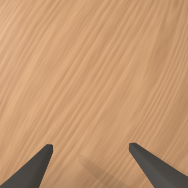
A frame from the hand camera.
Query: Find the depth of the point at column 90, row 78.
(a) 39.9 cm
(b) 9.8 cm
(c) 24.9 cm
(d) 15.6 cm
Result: (d)
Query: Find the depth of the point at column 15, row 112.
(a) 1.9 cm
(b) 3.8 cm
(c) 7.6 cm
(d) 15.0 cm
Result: (d)
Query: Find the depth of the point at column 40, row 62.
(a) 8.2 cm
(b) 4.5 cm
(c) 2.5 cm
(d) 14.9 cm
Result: (d)
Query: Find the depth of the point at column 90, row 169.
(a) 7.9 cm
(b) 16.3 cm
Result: (b)
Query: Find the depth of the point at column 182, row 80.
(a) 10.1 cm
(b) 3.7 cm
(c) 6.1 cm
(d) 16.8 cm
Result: (d)
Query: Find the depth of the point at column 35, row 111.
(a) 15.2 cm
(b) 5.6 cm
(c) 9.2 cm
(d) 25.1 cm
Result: (a)
